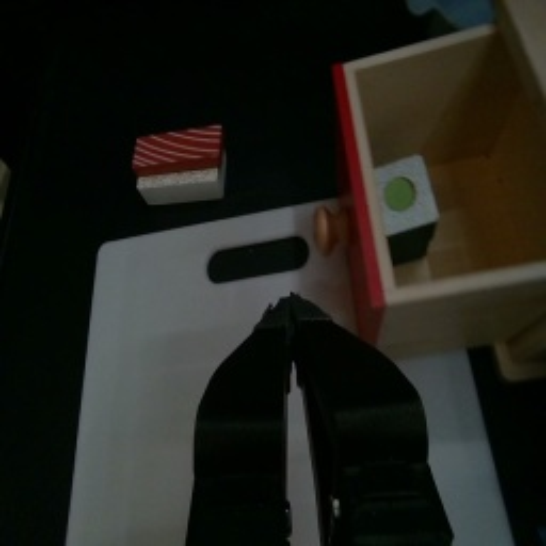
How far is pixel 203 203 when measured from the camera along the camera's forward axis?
0.967 feet

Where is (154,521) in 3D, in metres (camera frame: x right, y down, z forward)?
(-0.078, 0.122, 0.217)

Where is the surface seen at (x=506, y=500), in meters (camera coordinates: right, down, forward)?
(0.137, 0.101, 0.196)

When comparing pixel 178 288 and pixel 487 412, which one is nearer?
pixel 487 412

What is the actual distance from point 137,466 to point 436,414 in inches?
7.98

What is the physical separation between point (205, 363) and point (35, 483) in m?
0.135

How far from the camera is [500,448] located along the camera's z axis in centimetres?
20.5

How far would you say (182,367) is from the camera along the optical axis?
24.8 cm

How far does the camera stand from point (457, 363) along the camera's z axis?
8.81 inches

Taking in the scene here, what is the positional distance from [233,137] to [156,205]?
8.5cm

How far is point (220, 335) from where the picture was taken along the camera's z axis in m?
0.253

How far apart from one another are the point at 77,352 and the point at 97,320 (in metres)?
0.023

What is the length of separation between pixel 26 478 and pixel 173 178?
0.656 feet

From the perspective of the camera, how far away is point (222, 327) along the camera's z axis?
25.5 cm

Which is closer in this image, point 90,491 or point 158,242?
point 90,491

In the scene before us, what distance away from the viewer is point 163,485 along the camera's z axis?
0.223m

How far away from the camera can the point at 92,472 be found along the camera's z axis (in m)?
0.232

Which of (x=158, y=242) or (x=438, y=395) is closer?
(x=438, y=395)

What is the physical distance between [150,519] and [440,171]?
280 millimetres

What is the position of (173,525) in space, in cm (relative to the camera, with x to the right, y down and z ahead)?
(-6.5, 12.3, 21.5)

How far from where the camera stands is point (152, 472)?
0.744 ft
